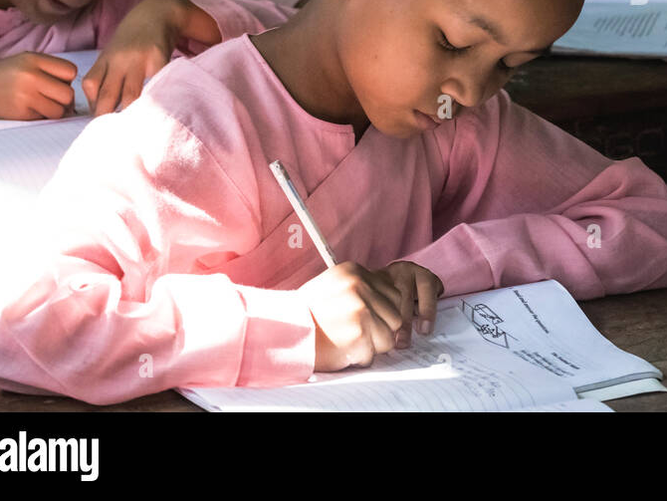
**Question:** What's the z-distance of the white pen at 302,212 from the camera?
**Answer:** 138 cm.

**Question:** Distance between the child writing in notebook at 345,147 and the white pen at 302,212 please
**Answer:** I'd say 11 cm.

**Question:** What's the depth to the child writing in notebook at 345,147?
**Answer:** 148 cm from the camera.

**Question:** Is the point at 26,281 less than 90 cm out from the lens? Write 1 for yes and 0 for no.
**Answer:** 0

**Question:** how far the point at 26,281 from the point at 588,367
**Answer:** Approximately 31 cm.

**Question:** What distance separates the point at 226,250 from the camera?
**Answer:** That's 141 cm.

**Question:** Estimate the distance between the camera and the point at 588,367.
**Answer:** About 133 cm from the camera.

